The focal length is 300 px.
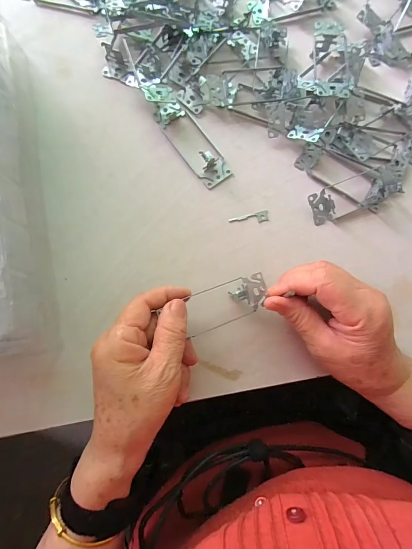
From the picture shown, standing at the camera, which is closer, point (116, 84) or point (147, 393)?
point (147, 393)

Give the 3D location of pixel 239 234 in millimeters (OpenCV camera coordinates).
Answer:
(36, -43, 320)

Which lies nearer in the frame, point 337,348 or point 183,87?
point 337,348

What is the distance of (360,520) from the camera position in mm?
196

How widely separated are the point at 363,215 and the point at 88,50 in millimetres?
362

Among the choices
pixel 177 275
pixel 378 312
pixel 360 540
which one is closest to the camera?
pixel 360 540

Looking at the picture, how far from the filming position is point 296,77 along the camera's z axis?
0.336 metres

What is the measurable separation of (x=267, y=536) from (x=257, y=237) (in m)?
0.245

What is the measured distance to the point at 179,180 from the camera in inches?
12.72

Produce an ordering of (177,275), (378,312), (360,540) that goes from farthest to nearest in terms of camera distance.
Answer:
1. (177,275)
2. (378,312)
3. (360,540)

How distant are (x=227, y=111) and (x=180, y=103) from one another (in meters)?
0.053

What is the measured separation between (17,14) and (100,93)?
0.130m

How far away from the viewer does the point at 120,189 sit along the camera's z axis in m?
0.318

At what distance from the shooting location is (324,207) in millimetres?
321

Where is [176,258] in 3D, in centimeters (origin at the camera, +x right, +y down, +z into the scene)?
(-3.0, -1.7, 30.8)

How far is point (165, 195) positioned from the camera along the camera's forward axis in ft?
1.046

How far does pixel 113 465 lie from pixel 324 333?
0.194 m

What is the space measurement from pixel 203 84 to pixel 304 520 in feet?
1.294

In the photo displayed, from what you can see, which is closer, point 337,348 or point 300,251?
point 337,348

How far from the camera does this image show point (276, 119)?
32.4cm

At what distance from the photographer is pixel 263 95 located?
0.334 m

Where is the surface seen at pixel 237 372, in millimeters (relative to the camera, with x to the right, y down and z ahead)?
(31, 98, 299)

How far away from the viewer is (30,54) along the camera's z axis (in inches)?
13.26
